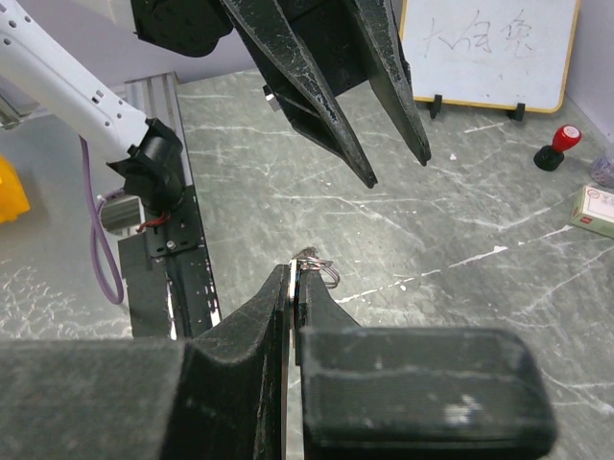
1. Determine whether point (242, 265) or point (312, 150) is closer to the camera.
Point (242, 265)
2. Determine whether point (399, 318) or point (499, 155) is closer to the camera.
Point (399, 318)
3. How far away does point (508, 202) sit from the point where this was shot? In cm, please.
60.3 centimetres
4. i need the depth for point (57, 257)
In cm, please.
55.5 centimetres
